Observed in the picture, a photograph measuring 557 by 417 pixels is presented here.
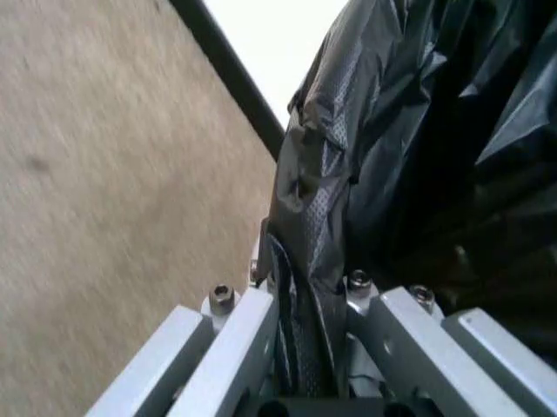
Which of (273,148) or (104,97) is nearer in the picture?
(104,97)

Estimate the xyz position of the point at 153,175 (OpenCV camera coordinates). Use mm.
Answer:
(-175, -38, 399)

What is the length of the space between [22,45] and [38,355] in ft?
0.832

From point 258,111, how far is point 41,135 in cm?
34.9

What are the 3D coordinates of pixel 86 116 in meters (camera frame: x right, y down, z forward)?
(-0.236, -0.087, 0.348)

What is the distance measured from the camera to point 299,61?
19.16 inches

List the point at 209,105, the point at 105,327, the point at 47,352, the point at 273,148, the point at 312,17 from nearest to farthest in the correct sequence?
the point at 47,352 → the point at 105,327 → the point at 312,17 → the point at 209,105 → the point at 273,148

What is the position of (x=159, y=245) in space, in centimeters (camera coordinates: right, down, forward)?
(-15.9, 3.6, 38.3)

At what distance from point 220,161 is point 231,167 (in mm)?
23

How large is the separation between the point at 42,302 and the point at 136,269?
9.5 cm

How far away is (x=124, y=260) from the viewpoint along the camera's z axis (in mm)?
344

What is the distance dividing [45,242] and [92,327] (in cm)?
8.2

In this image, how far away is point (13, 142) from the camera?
290mm

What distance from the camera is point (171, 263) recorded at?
0.390m

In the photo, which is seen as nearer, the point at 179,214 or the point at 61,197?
the point at 61,197

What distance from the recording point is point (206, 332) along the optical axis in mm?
80

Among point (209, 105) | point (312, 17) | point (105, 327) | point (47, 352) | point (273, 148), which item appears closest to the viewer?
point (47, 352)

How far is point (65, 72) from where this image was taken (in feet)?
1.118

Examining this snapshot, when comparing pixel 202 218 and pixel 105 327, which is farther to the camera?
pixel 202 218

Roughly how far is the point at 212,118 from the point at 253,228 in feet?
0.545

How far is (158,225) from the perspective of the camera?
0.388 meters

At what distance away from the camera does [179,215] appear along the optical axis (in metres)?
0.416

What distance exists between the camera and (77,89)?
34.7cm
